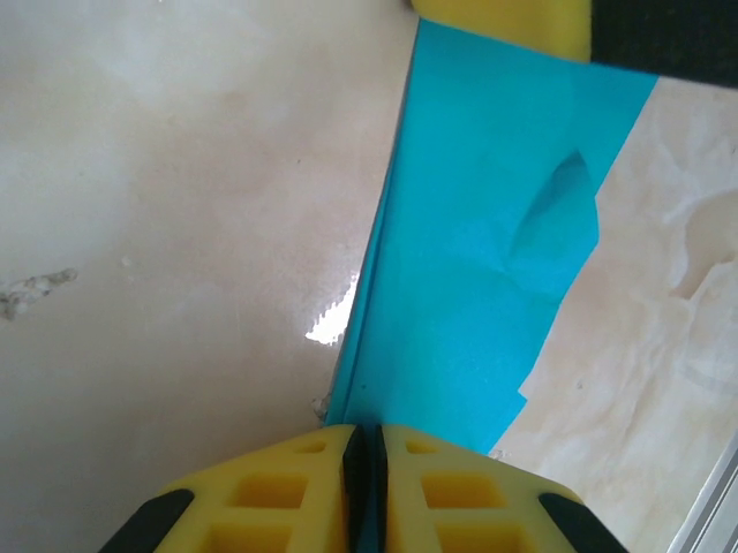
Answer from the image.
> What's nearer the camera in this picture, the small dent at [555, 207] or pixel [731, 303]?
the small dent at [555, 207]
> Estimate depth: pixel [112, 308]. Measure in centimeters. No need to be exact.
7 cm
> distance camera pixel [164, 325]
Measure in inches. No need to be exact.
3 in
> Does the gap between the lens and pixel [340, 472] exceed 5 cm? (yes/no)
yes
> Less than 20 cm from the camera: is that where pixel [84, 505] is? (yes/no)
yes
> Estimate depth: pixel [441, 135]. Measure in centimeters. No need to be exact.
9 cm
